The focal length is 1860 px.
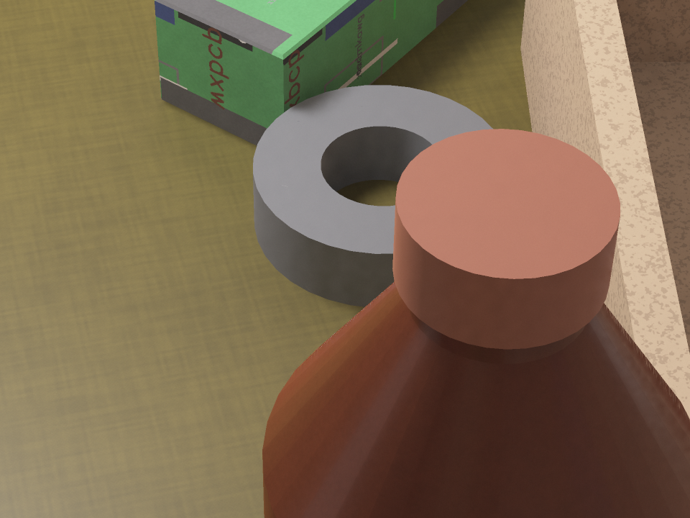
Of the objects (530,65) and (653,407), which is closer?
(653,407)

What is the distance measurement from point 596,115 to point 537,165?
6.44 inches

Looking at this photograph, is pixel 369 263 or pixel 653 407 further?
pixel 369 263

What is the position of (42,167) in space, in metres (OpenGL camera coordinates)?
(-0.083, 0.025, -0.512)

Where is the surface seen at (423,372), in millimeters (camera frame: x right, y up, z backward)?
(11, -16, -256)

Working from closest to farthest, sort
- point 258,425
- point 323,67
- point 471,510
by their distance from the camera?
1. point 471,510
2. point 258,425
3. point 323,67

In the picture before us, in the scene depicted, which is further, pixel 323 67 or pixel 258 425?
pixel 323 67

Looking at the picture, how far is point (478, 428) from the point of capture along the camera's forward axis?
0.832ft

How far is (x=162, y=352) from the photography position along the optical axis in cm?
46.2

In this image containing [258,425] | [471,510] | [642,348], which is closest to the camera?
[471,510]

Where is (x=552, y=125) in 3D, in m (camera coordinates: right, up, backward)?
(0.054, 0.035, -0.484)

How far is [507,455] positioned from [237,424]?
0.648 ft

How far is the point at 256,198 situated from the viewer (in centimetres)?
48.3

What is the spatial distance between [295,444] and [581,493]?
0.044 meters

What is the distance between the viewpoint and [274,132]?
49.5 cm

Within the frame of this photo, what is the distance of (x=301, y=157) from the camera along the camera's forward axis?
0.488m

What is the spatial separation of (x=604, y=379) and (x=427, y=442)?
0.027 meters

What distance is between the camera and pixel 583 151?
42.9cm

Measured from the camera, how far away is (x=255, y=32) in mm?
499

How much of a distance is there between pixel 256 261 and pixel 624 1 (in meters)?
0.134

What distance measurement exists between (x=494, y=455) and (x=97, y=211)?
0.865 feet

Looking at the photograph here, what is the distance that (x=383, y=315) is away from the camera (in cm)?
26.5

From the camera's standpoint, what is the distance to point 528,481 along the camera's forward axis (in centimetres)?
25.5
